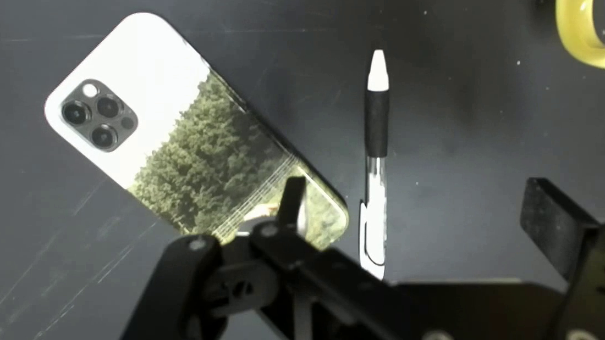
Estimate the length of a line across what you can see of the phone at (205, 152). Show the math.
Physical size ~ 7.4 cm
Edge pixels: (149, 209), (250, 109)
Size in pixels = sqrt((250 - 149)**2 + (209 - 109)**2) = 142 px
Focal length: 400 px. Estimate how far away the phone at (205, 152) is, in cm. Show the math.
Distance = focal length * physical size / size in pixels = 400 * 7.4 / 142 = 20.8 cm
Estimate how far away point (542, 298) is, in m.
0.091
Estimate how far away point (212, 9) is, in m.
0.188
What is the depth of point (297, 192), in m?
0.140
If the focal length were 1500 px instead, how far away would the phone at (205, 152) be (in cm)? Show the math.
Distance = focal length * physical size / size in pixels = 1500 * 7.4 / 142 = 78.2 cm
